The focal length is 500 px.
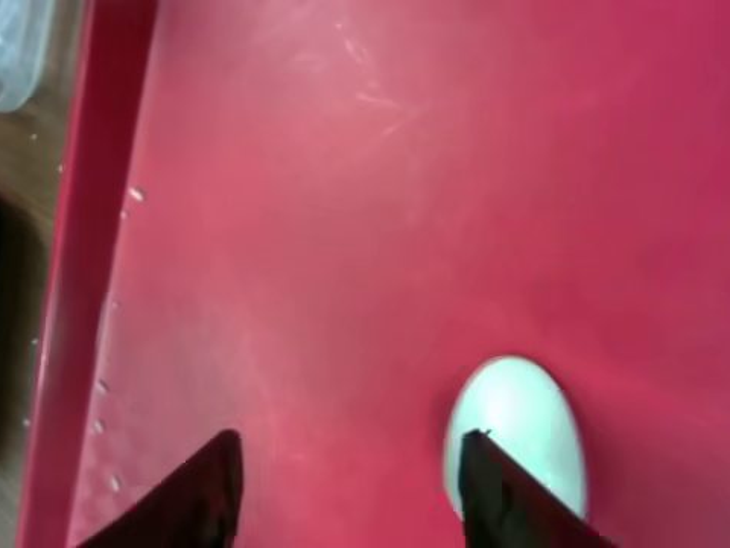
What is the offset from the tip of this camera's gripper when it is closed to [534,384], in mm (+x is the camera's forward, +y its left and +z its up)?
(25, -44, 8)

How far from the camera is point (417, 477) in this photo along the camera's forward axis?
0.144 metres

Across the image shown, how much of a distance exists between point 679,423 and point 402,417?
6.8 centimetres

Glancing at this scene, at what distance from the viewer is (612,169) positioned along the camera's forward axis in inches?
4.43

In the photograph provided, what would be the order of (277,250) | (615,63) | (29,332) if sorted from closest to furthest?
(615,63), (277,250), (29,332)

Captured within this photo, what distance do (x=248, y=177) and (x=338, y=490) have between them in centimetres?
10.3

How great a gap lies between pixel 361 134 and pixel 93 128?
95 millimetres

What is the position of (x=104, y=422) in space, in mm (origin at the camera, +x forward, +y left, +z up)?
(199, 108, -61)

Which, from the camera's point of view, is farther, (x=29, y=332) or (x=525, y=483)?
(x=29, y=332)

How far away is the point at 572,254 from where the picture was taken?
4.66 inches

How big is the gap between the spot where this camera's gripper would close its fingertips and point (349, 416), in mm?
57

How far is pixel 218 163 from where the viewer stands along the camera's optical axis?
15.6cm

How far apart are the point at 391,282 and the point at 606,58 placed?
74 millimetres

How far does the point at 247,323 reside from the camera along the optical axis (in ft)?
0.529

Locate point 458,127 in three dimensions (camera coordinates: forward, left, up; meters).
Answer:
(0.124, -0.023, 0.037)

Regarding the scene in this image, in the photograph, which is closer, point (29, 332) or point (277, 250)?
point (277, 250)

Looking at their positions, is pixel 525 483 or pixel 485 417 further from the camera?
pixel 485 417

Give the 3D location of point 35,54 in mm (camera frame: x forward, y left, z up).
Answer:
(181, 124, 83)

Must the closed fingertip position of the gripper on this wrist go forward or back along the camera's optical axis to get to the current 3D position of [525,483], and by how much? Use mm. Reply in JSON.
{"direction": "back", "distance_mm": 23}

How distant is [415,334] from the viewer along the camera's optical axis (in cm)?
13.8

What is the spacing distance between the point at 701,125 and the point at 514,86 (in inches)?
1.57

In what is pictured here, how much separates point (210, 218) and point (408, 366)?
0.080 metres

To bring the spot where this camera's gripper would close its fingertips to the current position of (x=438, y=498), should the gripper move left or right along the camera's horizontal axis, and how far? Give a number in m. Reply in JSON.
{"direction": "right", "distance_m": 0.024}

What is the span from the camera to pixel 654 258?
4.40 inches

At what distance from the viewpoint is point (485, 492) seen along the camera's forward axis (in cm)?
7.8

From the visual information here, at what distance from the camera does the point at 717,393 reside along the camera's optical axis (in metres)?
0.111

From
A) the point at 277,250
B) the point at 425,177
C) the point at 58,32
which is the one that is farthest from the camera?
the point at 58,32
